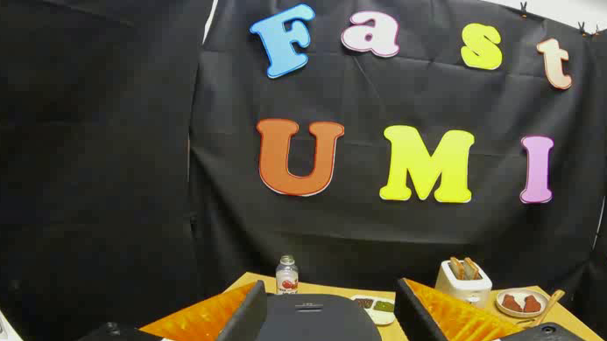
<question>Tell me how far into the scene the surface at [282, 56] sits, measured from the camera. Use mm.</question>
<answer>976</answer>
<question>How far does the camera sit from the surface at [116, 185] (mm)?</question>
<answer>753</answer>
<question>I want to know how far the surface at [175, 302] is from the camera. Use mm.</question>
<answer>933</answer>
<question>What distance separates the surface at [350, 52] from the camera (mm)?</question>
<answer>931</answer>
<question>how far away is the surface at [504, 276] from the camera in this shot
Use mm.</question>
<answer>792</answer>
<question>Determine the distance from the surface at [504, 276] to the surface at [282, 56]. Use mm.</question>
<answer>1287</answer>
<question>Distance of the surface at [272, 132] relative to the surface at [116, 185] (mm)?</question>
<answer>587</answer>
<question>how far is the surface at [285, 197] from the surface at [175, 302] in real life
Use mm.</question>
<answer>686</answer>
